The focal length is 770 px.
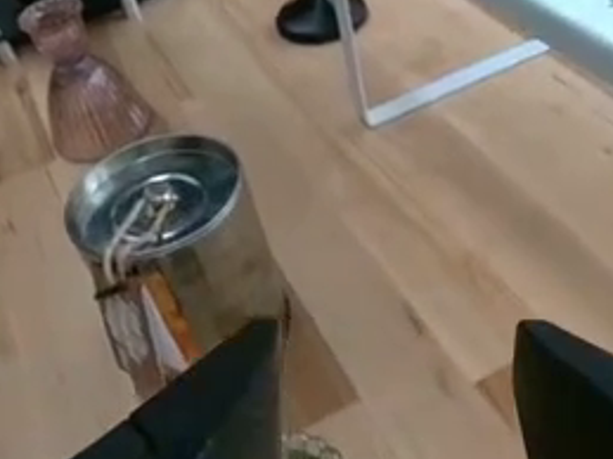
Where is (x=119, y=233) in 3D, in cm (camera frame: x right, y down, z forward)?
(-7.3, 0.1, 30.6)

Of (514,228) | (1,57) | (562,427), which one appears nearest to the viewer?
(562,427)

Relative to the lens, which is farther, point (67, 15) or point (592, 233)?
point (67, 15)

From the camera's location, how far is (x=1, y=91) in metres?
0.597

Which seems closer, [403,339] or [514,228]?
[403,339]

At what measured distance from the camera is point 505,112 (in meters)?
0.461

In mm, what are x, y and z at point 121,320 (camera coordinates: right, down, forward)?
(-72, 36, 305)

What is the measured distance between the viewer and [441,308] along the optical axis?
0.363 m

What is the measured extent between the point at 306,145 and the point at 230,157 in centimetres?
15.1

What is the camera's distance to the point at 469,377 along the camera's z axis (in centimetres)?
33.2

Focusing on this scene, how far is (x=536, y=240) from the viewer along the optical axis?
38.2cm

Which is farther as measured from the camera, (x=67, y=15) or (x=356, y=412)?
(x=67, y=15)

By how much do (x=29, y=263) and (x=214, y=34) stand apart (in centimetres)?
24.6

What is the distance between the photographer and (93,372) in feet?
1.234

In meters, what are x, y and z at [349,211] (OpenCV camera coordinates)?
(0.024, -0.010, 0.423)

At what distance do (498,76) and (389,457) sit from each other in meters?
0.275

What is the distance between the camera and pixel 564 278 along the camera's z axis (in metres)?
0.361

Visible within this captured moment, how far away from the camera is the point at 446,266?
380 mm

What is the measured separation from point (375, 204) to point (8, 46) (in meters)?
0.366

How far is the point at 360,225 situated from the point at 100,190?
145 millimetres

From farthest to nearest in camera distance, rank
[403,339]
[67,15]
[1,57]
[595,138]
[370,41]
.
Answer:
1. [1,57]
2. [370,41]
3. [67,15]
4. [595,138]
5. [403,339]

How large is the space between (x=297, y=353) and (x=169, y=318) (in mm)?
76

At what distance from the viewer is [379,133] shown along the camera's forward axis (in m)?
0.469
